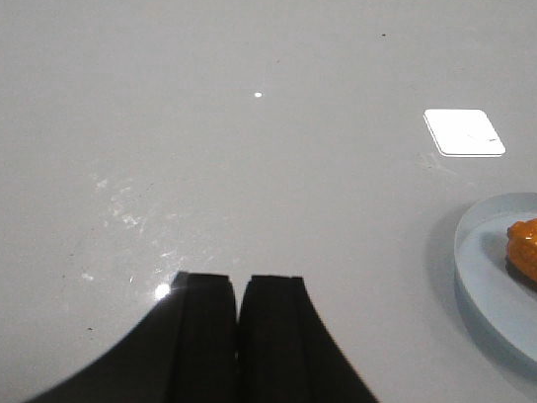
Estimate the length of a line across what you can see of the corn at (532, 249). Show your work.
Real span ≈ 4.7 cm
Endpoints: (532, 219), (532, 279)
Apparent span = 279 − 219 = 60 px
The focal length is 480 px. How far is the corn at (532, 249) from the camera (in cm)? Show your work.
Distance from the camera = focal length × real span / apparent span = 480 × 4.7 / 60 = 37.6 cm
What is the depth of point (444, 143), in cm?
51.9
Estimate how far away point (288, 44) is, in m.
0.635
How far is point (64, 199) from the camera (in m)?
0.439
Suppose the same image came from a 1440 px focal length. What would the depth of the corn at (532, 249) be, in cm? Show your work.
Distance from the camera = focal length × real span / apparent span = 1440 × 4.7 / 60 = 112.8 cm
